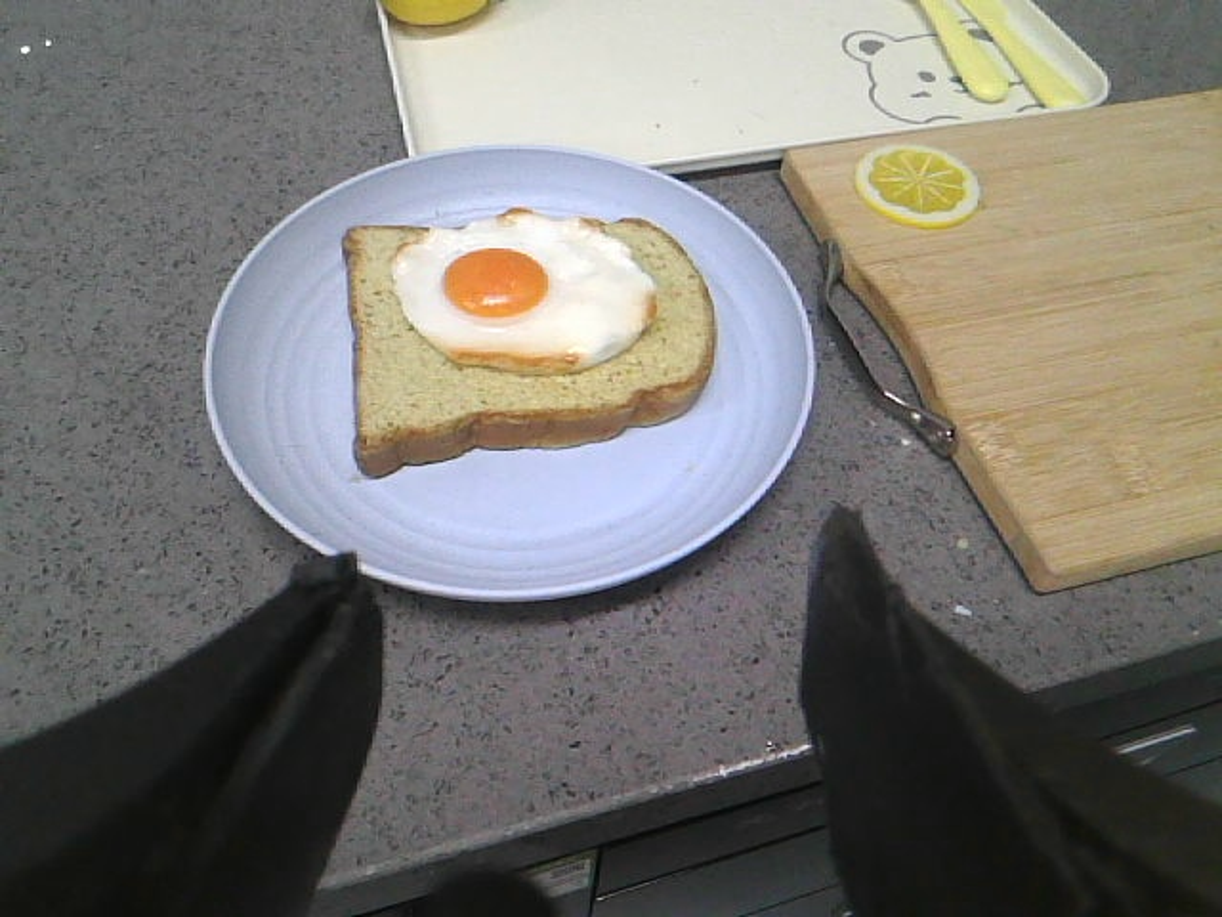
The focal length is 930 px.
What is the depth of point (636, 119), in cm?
48.8
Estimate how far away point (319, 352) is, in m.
0.375
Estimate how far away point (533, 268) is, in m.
0.367
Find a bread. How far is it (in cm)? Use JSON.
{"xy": [426, 409], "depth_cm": 33.7}
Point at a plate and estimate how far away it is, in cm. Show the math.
Location: (527, 524)
Edges: (205, 374), (814, 374)
Apparent size = 814 - 205 = 609 px
Actual size: about 21.9 cm
Distance = focal length * actual size / apparent size = 930 * 21.9 / 609 = 33.4 cm
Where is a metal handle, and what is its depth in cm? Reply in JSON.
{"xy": [930, 425], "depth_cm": 36.0}
